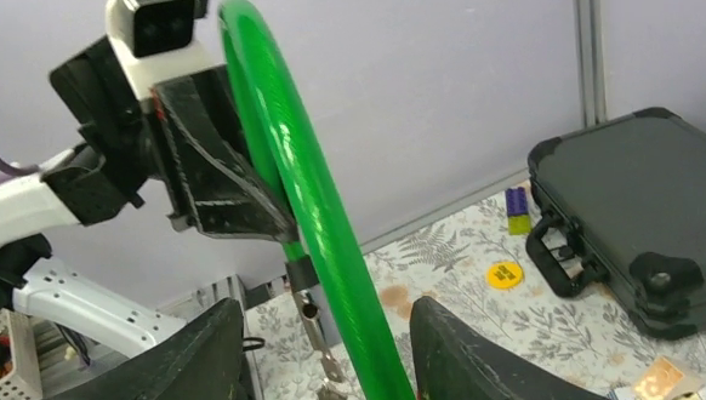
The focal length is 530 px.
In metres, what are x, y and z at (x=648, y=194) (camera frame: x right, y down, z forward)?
(0.355, -0.006, 0.647)

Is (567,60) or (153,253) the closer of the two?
(153,253)

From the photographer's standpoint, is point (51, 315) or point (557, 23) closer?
point (51, 315)

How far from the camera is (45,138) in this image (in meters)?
0.75

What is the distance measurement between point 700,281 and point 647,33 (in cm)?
44.8

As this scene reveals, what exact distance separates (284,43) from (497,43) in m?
0.36

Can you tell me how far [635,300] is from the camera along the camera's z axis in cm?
58.6

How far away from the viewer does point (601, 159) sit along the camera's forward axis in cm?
72.7

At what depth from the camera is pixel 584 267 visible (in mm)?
664

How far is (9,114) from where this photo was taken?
0.72m

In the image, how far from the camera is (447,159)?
0.97 metres

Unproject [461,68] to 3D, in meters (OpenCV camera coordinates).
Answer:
(0.179, -0.217, 0.900)

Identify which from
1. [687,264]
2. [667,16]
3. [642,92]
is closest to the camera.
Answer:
[687,264]

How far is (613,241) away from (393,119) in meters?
0.42

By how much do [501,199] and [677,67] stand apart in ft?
1.01

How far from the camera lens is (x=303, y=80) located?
82.9 cm

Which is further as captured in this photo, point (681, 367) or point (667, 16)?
point (667, 16)

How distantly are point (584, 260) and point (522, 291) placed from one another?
8.8 cm

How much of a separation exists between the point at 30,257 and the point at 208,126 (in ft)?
1.29

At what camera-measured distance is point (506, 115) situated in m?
0.97

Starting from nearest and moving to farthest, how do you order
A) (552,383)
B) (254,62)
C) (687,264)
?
(552,383) < (254,62) < (687,264)

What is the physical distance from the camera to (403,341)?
702mm

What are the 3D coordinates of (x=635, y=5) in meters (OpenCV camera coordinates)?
(0.419, -0.288, 0.819)
